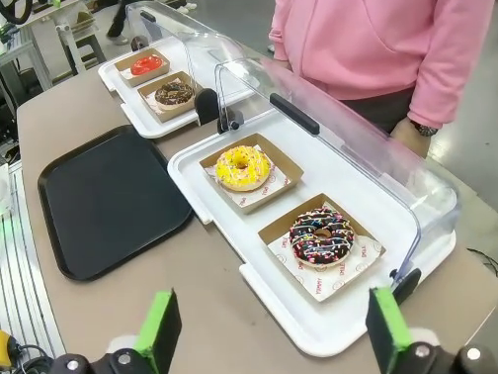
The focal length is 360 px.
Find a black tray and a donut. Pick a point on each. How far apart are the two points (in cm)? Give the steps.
Black tray: at (113, 203), depth ≈ 65.9 cm
Donut: at (321, 233), depth ≈ 50.1 cm
Gap in the image plane ≈ 36.8 cm
Depth gap = 65.9 − 50.1 = 15.8 cm
Distance = √(gap in the image plane² + depth gap²) = √(36.8² + 15.8²) = 40.0 cm
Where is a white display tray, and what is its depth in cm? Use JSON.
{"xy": [323, 327], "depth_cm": 41.8}
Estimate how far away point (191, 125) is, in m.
0.770
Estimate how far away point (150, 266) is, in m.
0.536
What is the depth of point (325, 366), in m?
0.386
